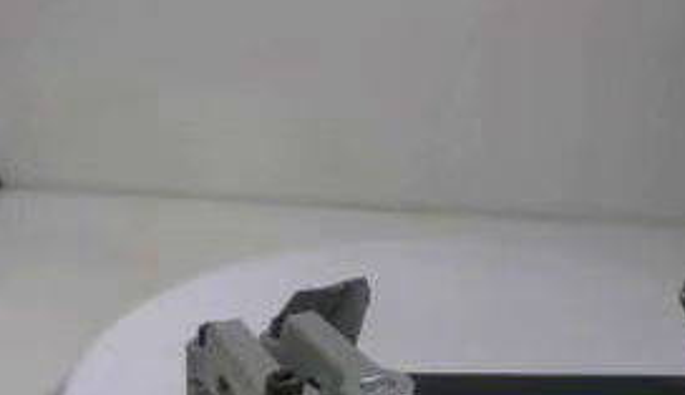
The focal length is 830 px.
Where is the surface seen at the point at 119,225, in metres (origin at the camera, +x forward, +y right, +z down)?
(0.658, -0.162, 0.018)

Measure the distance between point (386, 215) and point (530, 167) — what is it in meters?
0.127

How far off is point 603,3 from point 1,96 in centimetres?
50.6

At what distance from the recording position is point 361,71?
2.247 feet

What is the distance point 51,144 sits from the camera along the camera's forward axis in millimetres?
741

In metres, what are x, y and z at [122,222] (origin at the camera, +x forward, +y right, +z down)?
(0.665, -0.162, 0.016)

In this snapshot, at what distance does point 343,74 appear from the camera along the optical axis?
688mm

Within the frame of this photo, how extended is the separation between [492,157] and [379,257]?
19.8 centimetres

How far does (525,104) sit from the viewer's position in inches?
26.47

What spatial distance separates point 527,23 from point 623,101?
0.343 ft

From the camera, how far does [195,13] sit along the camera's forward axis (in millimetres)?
693

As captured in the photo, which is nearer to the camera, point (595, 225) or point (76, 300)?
point (76, 300)

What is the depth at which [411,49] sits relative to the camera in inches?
26.54

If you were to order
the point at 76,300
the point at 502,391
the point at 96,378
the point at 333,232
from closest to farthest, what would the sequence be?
the point at 502,391
the point at 96,378
the point at 76,300
the point at 333,232

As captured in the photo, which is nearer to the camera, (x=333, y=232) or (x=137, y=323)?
(x=137, y=323)

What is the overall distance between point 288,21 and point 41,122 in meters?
0.225

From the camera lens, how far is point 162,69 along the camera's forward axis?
709 mm

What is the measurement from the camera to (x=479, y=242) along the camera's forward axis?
576 mm

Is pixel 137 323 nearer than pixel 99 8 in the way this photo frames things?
Yes

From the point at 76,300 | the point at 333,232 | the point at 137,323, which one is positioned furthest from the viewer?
the point at 333,232

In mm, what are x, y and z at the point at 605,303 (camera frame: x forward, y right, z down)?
(494, 160, 65)

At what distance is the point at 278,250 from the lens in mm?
609

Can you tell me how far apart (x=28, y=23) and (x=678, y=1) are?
535 mm
